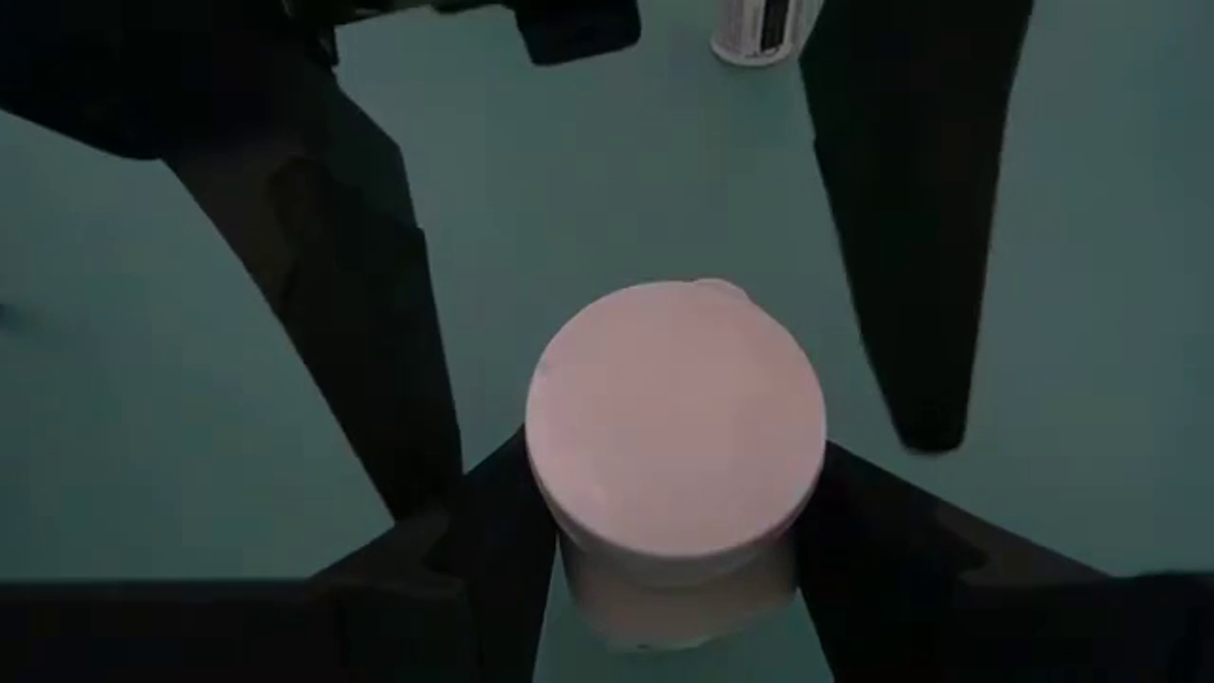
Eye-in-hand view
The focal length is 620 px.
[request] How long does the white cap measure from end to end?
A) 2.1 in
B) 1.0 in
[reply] A
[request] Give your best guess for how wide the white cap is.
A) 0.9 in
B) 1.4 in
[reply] B
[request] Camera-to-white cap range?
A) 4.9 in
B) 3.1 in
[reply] B
